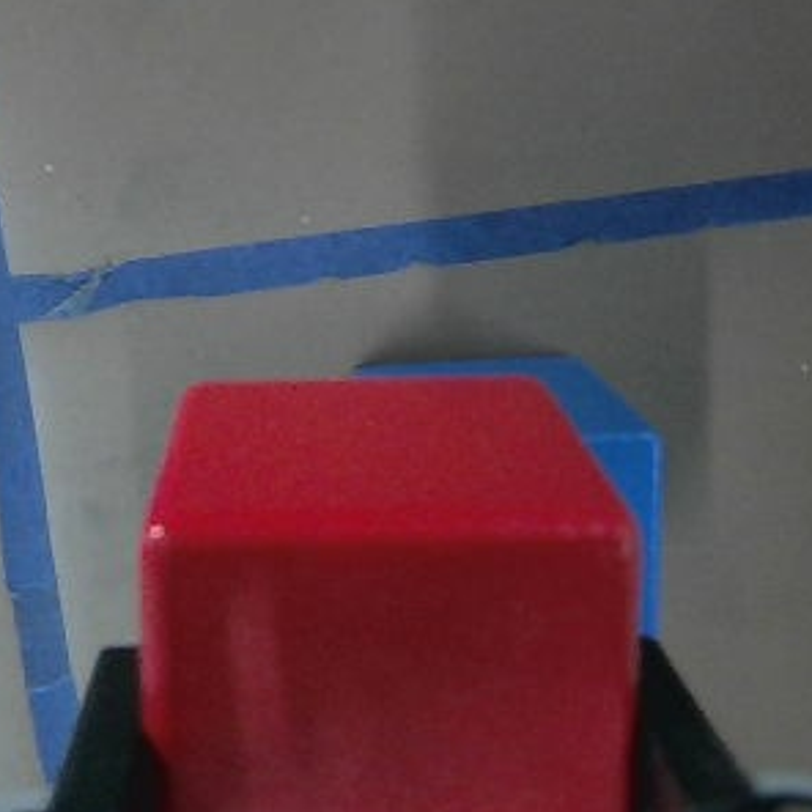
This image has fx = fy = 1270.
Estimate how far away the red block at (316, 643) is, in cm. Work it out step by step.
Actual size ≈ 5.0 cm
Edges: (144, 643), (635, 643)
Size in pixels = 635 − 144 = 491 px
Distance = focal length × actual size / size in pixels = 1270 × 5.0 / 491 = 12.9 cm
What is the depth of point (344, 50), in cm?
25.1
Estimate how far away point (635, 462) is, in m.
0.22
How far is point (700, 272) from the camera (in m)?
0.26
